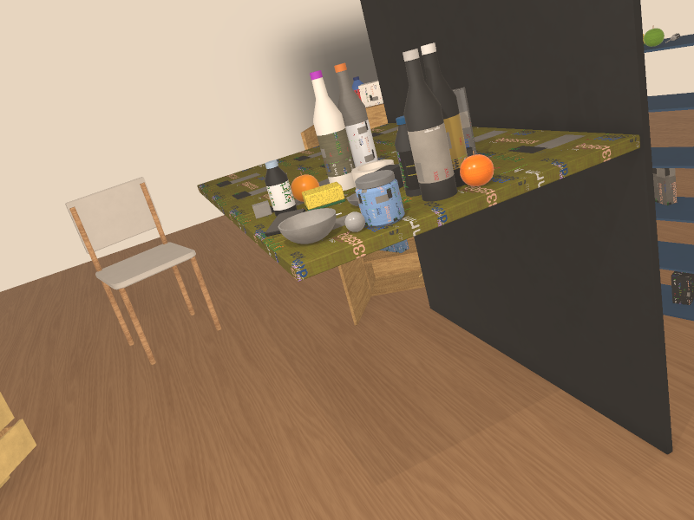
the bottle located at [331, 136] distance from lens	5 feet
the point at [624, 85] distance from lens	4 feet
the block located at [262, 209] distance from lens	5 feet
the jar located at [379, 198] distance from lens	4 feet
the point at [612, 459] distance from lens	5 feet
